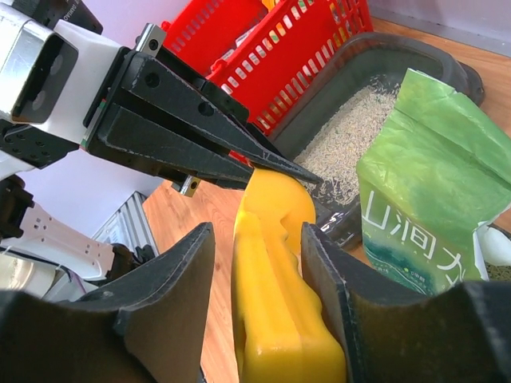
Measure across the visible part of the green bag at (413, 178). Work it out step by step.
True size ≈ 12.1 cm
Opposite edges: (364, 154), (494, 219)
Size in the image = √((494 − 364)² + (219 − 154)²) = 145 px
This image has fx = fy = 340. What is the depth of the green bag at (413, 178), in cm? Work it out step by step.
Distance from the camera = focal length × true size / size in the image = 340 × 12.1 / 145 = 28.4 cm
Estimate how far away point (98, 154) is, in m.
0.186
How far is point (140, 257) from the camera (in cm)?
79.1
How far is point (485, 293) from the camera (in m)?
0.035
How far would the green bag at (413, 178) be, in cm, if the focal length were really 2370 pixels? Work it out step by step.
Distance from the camera = focal length × true size / size in the image = 2370 × 12.1 / 145 = 197.8 cm
